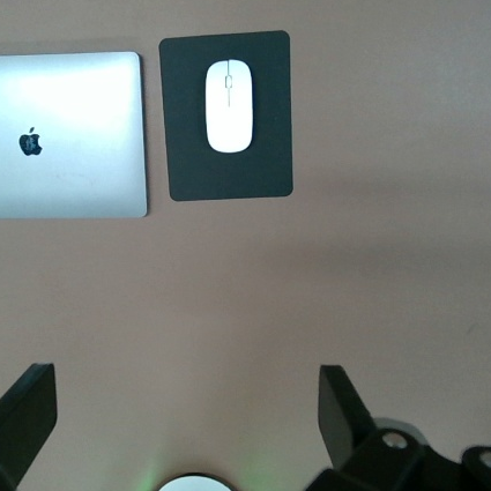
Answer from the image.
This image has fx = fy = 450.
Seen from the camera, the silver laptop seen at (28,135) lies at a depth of 58.8 centimeters.
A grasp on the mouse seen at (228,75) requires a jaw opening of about 5.8 centimeters.
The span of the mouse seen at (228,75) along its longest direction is 11.6 centimeters.
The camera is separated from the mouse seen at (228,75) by 55.7 centimeters.
